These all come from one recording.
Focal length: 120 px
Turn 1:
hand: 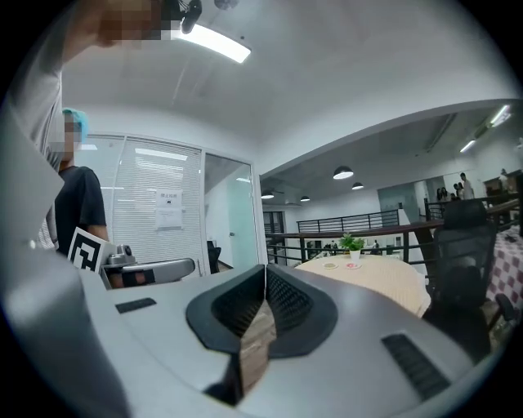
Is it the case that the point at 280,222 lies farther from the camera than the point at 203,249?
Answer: Yes.
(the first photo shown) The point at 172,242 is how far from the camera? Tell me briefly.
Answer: Around 1.26 meters.
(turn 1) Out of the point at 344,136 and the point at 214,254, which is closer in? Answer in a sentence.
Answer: The point at 344,136 sits closer.
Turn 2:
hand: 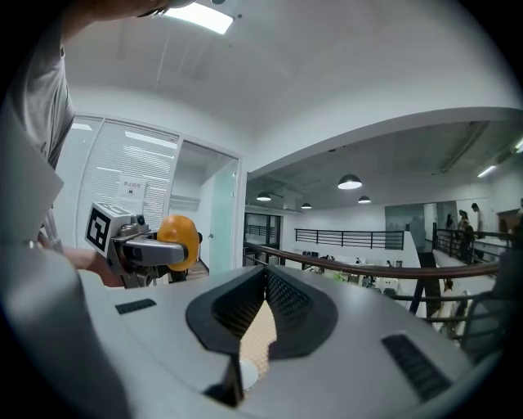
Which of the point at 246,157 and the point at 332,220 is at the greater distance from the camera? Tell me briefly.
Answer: Probably the point at 332,220.
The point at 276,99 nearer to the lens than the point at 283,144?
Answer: No.
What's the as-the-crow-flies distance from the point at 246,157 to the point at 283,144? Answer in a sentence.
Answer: It comes to 0.74 meters.
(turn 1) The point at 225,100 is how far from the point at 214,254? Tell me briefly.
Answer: Looks like 2.95 meters.
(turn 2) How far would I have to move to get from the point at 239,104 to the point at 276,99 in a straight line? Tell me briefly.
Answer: Best guess: 0.73 meters.
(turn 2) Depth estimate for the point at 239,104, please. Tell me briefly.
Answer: 1.98 meters.
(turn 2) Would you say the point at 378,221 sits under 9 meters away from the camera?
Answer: Yes.
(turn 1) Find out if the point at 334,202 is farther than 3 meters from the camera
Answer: Yes.
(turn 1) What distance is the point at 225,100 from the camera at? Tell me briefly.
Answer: Roughly 2.04 meters.
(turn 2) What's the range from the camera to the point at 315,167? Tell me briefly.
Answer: 4.29 meters.
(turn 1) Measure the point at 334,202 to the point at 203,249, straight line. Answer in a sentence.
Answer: I get 7.14 meters.
